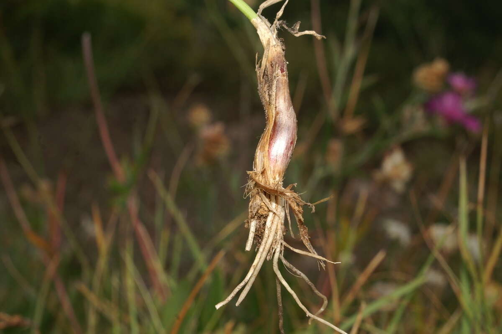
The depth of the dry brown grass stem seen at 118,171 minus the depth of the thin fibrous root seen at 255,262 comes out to 16.1 cm.
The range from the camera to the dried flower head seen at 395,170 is 47.1 cm.
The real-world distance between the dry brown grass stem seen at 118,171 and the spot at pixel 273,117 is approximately 17.9 cm.
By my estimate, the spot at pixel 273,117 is 24.8 cm from the camera.
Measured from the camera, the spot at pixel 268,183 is 25.2 cm away.
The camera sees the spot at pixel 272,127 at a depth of 24.8 cm.
